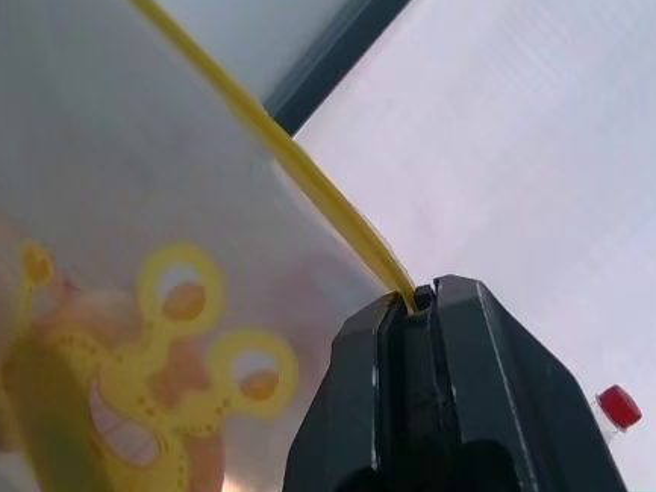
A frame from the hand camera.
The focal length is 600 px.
So how far away from us is the surface at (71, 329) in this picture?
A: 21.2 centimeters B: 14.2 centimeters
=> B
So how far away from us is the surface at (421, 317) in this picture?
A: 19.9 centimeters B: 5.7 centimeters C: 8.7 centimeters D: 13.1 centimeters
=> C
So how far away from us is the surface at (505, 339) in this picture?
A: 4.2 centimeters B: 7.2 centimeters
=> B
So how far away from us is the surface at (165, 441) in this picture?
A: 26.2 centimeters B: 7.0 centimeters C: 13.6 centimeters D: 3.6 centimeters
=> C
So how far away from us is the surface at (197, 312) in this picture?
A: 13.2 centimeters B: 20.0 centimeters
=> A
So how far away from us is the surface at (485, 453) in this picture?
A: 6.2 centimeters B: 3.8 centimeters
=> A
